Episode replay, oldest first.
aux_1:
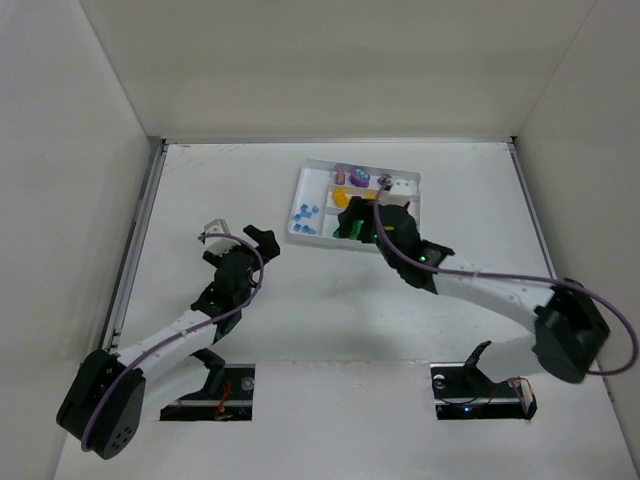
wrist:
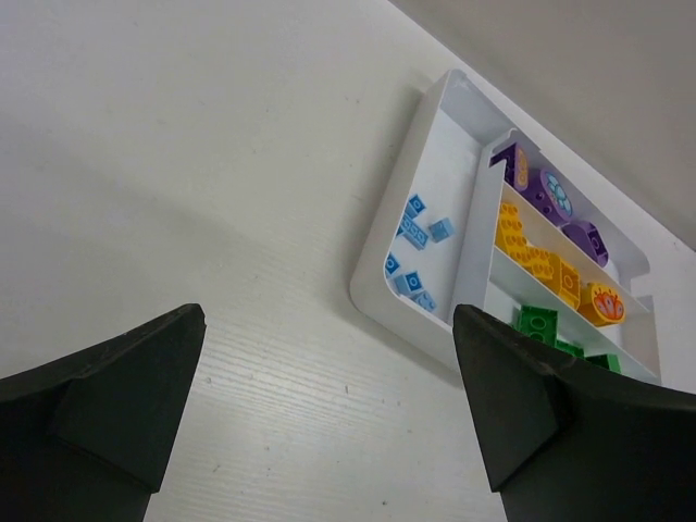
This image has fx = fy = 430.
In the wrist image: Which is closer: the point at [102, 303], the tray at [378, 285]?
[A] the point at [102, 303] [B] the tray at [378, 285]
A
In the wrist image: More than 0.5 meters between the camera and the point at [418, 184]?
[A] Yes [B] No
B
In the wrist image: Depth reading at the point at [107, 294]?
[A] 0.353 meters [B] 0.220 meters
B
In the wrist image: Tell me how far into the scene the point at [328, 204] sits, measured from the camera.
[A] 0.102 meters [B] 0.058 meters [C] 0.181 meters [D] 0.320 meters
D
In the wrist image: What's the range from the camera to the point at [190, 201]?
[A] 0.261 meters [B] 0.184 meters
A
